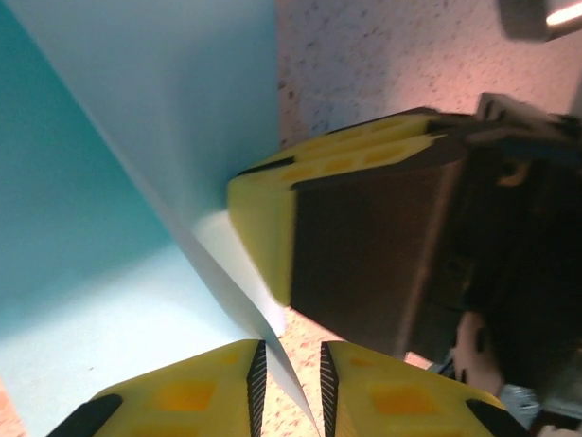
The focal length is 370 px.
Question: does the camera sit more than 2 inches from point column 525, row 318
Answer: Yes

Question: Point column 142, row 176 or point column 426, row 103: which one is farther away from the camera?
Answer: Point column 426, row 103

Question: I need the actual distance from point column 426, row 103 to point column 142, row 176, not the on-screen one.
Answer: ~6.3 inches

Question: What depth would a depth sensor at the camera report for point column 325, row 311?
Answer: ~3.9 inches

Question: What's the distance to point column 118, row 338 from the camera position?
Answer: ~4.4 inches

